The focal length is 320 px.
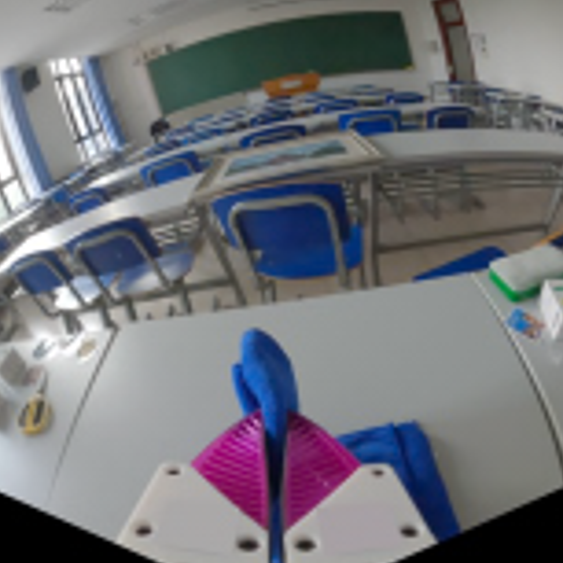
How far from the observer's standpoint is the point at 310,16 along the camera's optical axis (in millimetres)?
4838

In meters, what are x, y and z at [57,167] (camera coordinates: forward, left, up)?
(4.014, 3.615, 1.879)

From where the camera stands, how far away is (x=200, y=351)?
0.445m

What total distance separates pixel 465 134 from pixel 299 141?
75.2 centimetres

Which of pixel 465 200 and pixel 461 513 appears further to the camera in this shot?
pixel 465 200

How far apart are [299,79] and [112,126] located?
4.100 m

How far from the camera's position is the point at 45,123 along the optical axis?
3613mm

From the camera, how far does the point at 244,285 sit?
6.371 feet

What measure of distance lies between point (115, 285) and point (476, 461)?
1.528m

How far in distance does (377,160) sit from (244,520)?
1036mm

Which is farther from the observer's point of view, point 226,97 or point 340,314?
point 226,97

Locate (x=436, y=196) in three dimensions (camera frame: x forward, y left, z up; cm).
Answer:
(204.1, -109.2, 60.3)

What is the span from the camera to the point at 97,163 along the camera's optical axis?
166.40 inches

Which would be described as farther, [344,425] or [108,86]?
[108,86]

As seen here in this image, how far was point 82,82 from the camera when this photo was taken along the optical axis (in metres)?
4.740

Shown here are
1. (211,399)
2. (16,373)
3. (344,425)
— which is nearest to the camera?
(344,425)

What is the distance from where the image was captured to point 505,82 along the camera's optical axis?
340.3cm

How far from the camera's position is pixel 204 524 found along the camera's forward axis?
0.215 ft

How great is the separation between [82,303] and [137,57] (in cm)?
676.1

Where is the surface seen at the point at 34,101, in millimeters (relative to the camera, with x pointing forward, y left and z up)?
(3255, 3885, 2910)

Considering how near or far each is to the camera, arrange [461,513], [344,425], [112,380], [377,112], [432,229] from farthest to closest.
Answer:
1. [432,229]
2. [377,112]
3. [112,380]
4. [344,425]
5. [461,513]

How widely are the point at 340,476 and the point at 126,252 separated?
1.160 m

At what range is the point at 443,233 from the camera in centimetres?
196.7
